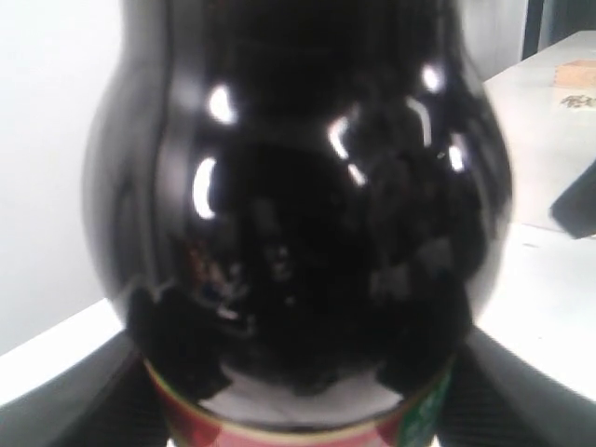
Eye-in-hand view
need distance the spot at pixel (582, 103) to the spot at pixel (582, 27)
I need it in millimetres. 1706
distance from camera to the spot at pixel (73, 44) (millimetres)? 465
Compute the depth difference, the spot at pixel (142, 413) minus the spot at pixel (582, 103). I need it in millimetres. -1127
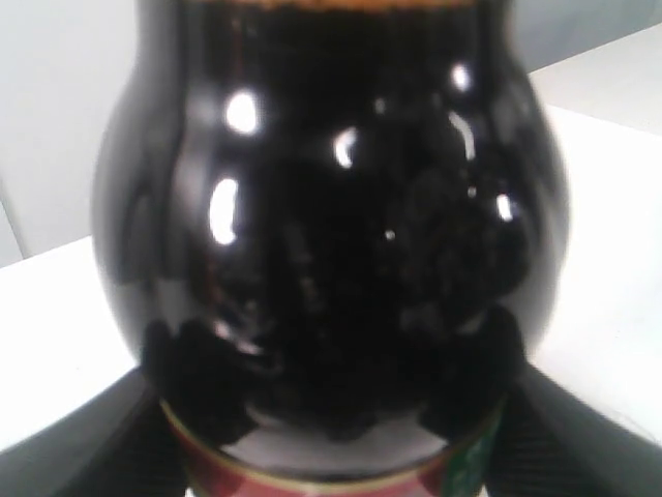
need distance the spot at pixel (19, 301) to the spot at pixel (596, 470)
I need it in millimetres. 344
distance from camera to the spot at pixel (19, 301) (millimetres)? 322
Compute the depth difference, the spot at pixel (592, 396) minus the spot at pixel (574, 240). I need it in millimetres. -126
